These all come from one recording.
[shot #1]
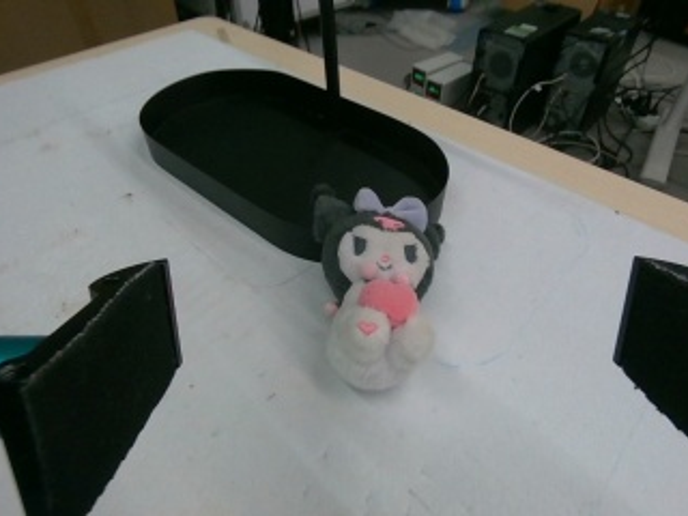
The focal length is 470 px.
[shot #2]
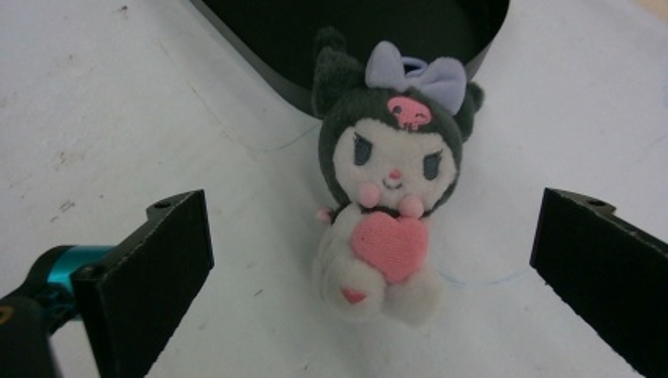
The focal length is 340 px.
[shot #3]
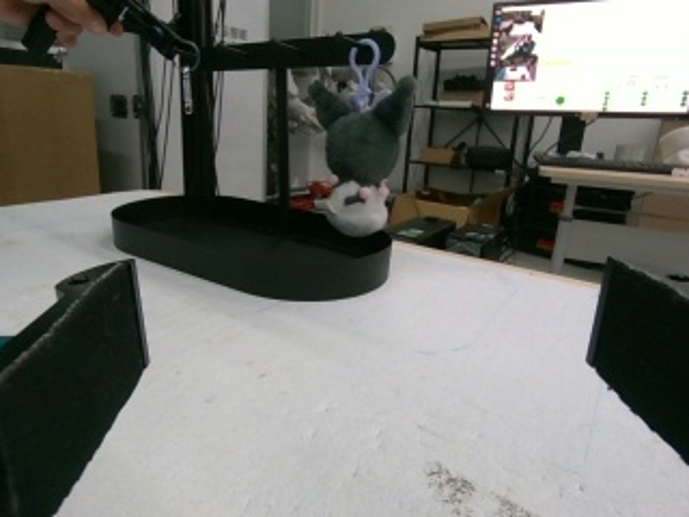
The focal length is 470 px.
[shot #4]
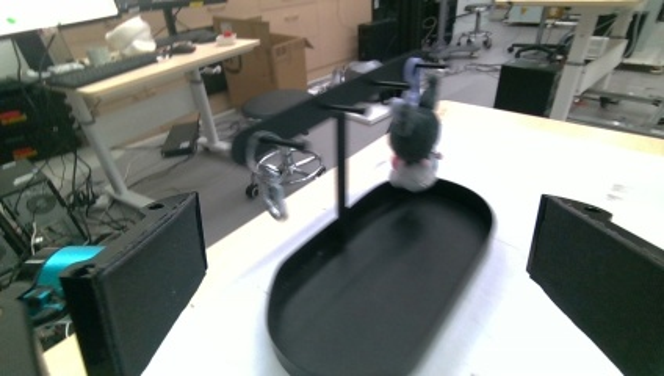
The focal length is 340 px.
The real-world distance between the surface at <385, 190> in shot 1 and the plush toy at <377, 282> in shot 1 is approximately 156 millimetres.
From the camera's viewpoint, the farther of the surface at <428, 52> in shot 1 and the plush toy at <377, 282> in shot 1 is the surface at <428, 52> in shot 1.
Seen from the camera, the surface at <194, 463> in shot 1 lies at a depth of 224 millimetres.
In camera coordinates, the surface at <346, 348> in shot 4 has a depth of 293 millimetres.
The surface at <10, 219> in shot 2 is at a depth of 200 millimetres.
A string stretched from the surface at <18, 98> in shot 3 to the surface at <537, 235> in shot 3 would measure 2682 millimetres.
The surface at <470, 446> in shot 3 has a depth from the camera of 203 millimetres.
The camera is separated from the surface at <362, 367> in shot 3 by 260 millimetres.
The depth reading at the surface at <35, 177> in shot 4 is 1245 millimetres.
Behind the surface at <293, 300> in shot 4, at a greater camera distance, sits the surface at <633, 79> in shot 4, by 2262 millimetres.
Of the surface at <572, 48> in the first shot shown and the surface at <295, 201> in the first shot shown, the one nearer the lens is the surface at <295, 201> in the first shot shown.
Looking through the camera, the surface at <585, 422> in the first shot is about 234 millimetres away.
